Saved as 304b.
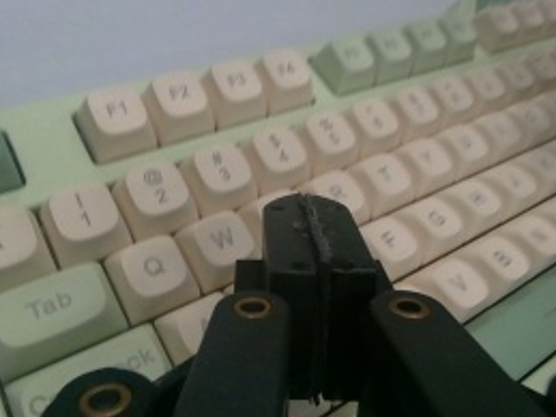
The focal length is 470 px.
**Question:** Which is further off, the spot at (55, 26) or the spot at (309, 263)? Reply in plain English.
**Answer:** Between the spot at (55, 26) and the spot at (309, 263), the one lying at greater depth is the spot at (55, 26).

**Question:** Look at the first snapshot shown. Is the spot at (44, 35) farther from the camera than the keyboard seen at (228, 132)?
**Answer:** Yes.

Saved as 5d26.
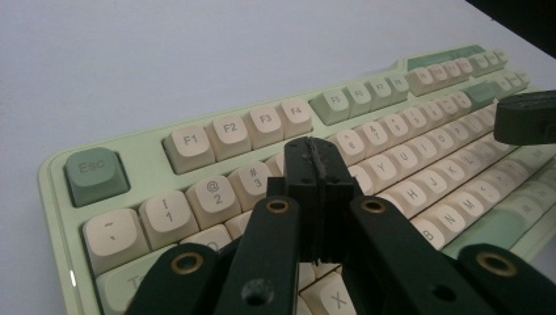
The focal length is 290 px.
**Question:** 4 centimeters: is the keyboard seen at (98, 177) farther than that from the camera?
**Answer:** Yes.

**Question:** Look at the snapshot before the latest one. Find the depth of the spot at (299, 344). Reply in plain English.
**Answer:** Judging by eye, the spot at (299, 344) is 7.7 centimeters from the camera.

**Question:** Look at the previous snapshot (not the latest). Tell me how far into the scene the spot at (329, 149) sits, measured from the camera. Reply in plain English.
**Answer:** Seen from the camera, the spot at (329, 149) lies at a depth of 14.0 centimeters.

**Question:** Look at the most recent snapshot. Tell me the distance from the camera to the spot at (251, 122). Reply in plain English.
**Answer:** Relative to the camera, the spot at (251, 122) sits at a depth of 13.7 centimeters.

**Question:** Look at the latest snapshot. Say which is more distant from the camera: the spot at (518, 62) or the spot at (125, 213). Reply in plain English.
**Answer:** Looking at the spot at (518, 62) and the spot at (125, 213), the one further back is the spot at (518, 62).

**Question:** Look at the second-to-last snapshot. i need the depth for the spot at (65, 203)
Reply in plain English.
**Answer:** In camera coordinates, the spot at (65, 203) has a depth of 10.7 centimeters.

